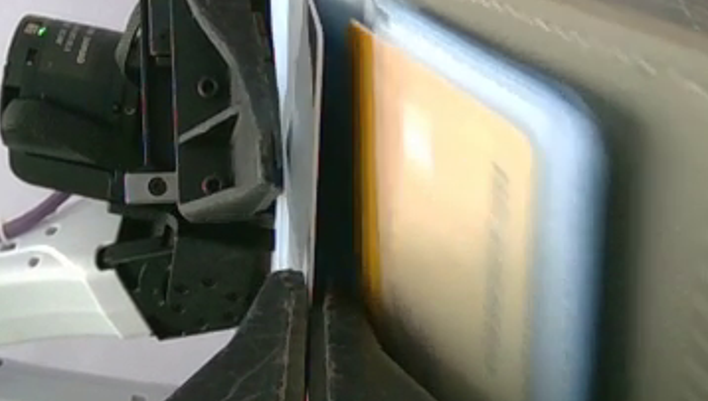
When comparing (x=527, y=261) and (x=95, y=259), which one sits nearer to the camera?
(x=527, y=261)

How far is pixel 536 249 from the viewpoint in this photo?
0.079m

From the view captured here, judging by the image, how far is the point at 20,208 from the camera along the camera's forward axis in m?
0.765

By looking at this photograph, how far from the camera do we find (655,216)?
67mm

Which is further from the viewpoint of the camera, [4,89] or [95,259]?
[95,259]

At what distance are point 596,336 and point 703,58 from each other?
0.087ft

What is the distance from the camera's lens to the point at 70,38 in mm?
325

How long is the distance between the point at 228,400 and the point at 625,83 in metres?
0.049

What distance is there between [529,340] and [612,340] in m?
0.011

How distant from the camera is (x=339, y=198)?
0.132m

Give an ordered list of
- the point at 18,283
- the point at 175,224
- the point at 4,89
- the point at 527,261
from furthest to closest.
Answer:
the point at 18,283, the point at 175,224, the point at 4,89, the point at 527,261

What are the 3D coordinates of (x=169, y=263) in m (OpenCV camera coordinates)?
(-0.082, 0.028, 0.374)

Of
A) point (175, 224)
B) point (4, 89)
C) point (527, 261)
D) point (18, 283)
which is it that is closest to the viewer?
point (527, 261)

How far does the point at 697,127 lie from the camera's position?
62 mm

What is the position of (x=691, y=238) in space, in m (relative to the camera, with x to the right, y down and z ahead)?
(0.025, 0.003, 0.065)

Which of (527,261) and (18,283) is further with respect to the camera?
(18,283)

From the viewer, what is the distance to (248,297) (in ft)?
1.250

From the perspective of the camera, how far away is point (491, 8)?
0.088m

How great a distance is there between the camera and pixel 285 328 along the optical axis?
0.364ft

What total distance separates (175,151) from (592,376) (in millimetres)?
193

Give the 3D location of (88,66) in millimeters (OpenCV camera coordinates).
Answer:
(-102, -51, 323)
